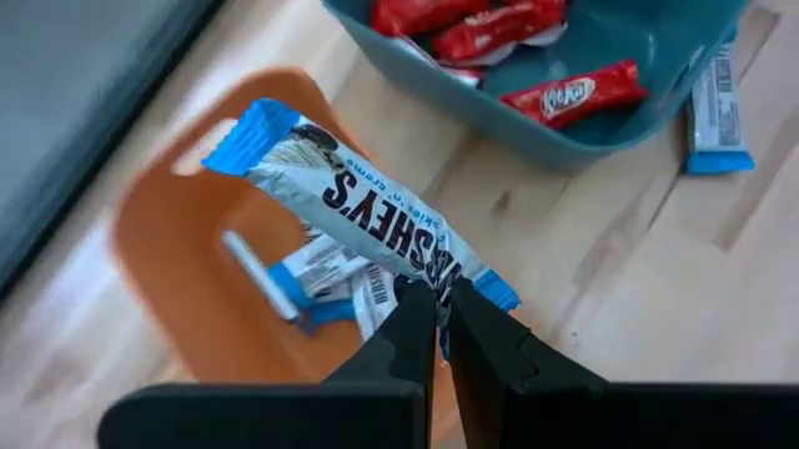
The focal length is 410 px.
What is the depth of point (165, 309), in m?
0.21
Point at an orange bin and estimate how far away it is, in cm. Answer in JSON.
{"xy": [240, 347], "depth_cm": 23.5}
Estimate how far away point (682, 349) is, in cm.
23.1
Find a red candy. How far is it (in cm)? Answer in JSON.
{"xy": [558, 101], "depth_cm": 24.7}
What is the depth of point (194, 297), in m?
0.24
